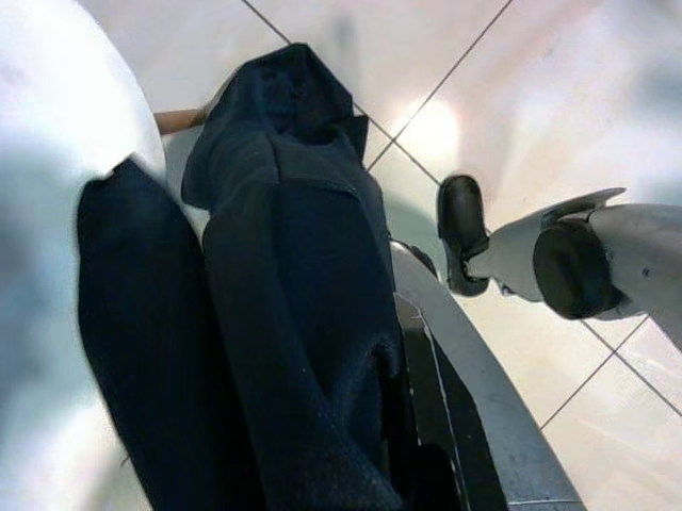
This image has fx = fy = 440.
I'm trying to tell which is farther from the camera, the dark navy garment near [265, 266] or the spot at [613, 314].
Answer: The spot at [613, 314]
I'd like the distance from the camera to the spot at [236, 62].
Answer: Around 24.1in
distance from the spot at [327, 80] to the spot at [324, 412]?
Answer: Around 23.7in
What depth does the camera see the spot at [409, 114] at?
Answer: Around 25.7in
